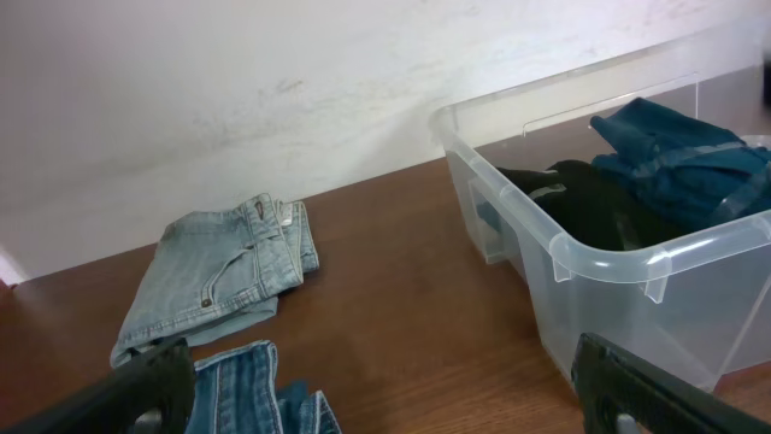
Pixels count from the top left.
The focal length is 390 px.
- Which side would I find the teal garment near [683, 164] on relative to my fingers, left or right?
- Right.
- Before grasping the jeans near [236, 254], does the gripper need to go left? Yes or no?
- Yes.
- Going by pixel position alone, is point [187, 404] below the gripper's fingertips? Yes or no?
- Yes.
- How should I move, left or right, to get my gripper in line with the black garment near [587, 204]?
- Right.
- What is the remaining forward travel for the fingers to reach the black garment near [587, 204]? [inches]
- 7.9 in.
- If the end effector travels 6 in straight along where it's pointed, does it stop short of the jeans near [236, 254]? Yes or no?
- Yes.
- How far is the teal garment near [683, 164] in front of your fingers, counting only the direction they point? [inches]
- 8.6 in.
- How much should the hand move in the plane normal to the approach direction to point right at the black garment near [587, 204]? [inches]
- Right by 6.0 in; down by 1.9 in.
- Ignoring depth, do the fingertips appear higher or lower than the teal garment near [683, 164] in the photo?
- Lower.
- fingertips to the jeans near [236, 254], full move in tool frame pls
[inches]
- Left by 7.1 in; down by 6.9 in; forward by 13.0 in.
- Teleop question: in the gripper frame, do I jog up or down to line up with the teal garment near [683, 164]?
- Down.
